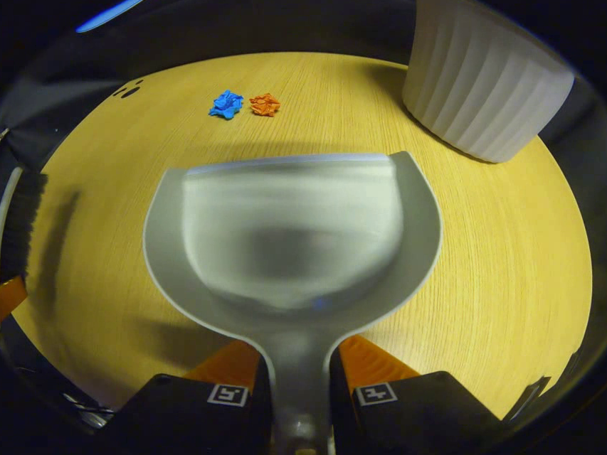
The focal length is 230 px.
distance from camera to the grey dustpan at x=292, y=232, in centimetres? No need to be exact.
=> Around 17 centimetres.
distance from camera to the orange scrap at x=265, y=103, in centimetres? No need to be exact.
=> Around 23 centimetres.
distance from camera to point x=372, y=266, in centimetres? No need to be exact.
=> Around 16 centimetres.
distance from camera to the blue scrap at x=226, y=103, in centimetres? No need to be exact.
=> Around 22 centimetres.
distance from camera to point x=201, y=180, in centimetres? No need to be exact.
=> Around 18 centimetres.
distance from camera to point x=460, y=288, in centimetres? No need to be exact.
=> Around 15 centimetres.
